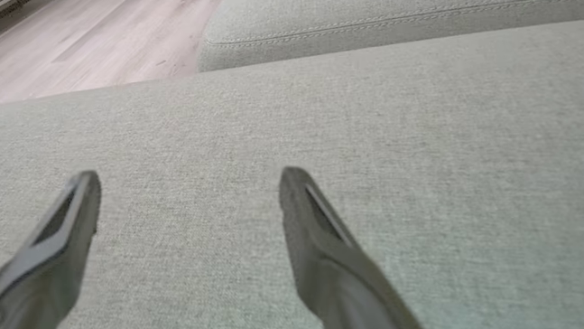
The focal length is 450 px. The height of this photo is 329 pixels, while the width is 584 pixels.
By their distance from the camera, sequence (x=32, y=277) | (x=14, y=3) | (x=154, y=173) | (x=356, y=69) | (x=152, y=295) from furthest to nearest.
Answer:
(x=14, y=3) → (x=356, y=69) → (x=154, y=173) → (x=152, y=295) → (x=32, y=277)

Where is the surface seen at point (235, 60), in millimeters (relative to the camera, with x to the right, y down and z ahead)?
(-65, -121, 510)

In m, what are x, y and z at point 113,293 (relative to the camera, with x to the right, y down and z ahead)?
(-0.070, 0.052, 0.167)

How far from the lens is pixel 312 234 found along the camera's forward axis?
8.9 cm

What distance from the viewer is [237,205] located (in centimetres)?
19.7

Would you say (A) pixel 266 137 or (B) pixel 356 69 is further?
(B) pixel 356 69

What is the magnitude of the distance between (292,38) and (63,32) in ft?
6.129

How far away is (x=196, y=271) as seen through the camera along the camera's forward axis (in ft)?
0.559

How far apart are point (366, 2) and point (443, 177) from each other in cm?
34.2

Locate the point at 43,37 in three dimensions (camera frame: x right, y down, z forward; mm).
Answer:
(-1188, -620, 1935)

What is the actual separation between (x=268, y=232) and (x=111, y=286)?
0.221 feet

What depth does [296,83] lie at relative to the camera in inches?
11.72

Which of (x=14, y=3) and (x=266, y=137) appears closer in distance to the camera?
(x=266, y=137)

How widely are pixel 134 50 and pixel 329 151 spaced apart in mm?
1472

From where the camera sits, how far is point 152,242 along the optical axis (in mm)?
187

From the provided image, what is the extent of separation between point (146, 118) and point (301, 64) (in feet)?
0.392

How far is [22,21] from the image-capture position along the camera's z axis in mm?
2332

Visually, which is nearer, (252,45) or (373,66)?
(373,66)

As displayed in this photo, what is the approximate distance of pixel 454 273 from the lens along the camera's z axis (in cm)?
15.9

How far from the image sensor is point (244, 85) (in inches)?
12.31

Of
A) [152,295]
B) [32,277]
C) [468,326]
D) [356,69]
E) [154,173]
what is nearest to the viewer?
[32,277]

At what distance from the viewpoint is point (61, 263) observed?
0.075 m

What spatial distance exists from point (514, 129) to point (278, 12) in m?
0.355
